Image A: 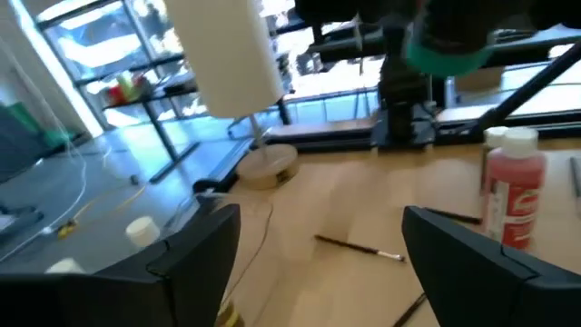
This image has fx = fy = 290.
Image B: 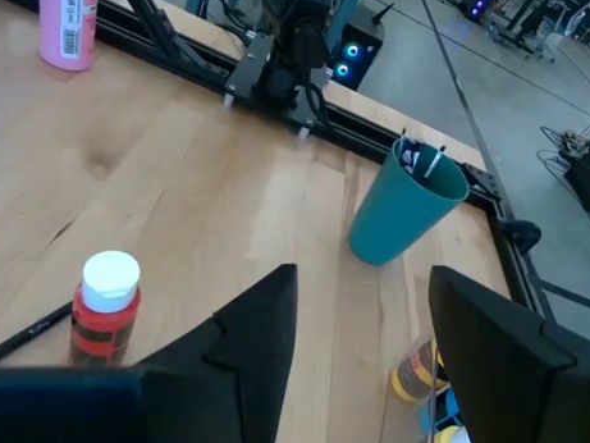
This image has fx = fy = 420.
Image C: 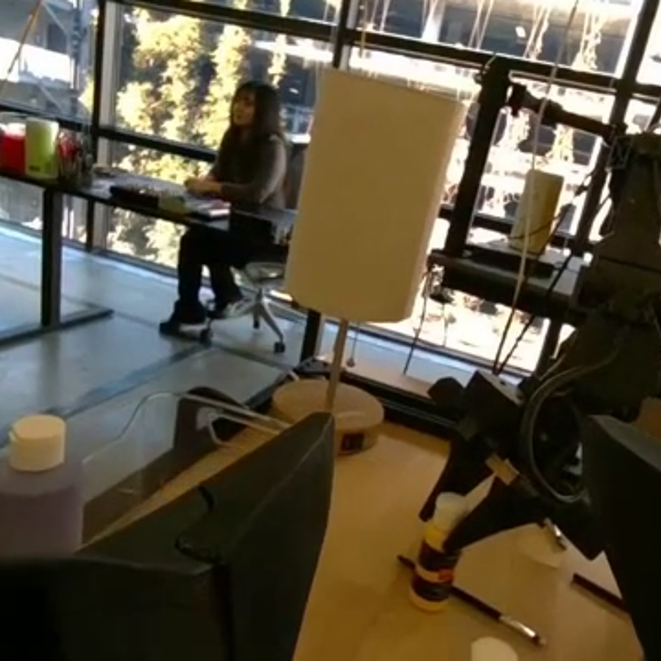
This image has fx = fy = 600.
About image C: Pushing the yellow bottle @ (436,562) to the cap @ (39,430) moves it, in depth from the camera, closer
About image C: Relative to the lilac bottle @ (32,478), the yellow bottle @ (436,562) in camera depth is farther.
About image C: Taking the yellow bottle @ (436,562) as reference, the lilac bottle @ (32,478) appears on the left side in the photo.
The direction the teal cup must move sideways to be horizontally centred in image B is left.
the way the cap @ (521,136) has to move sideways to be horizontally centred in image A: left.
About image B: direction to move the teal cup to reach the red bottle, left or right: left
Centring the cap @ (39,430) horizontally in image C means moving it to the right.
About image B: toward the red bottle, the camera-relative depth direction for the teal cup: closer
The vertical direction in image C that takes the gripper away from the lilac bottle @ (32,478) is up.
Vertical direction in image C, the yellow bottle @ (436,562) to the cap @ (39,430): up.
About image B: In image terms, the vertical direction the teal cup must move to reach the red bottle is down.
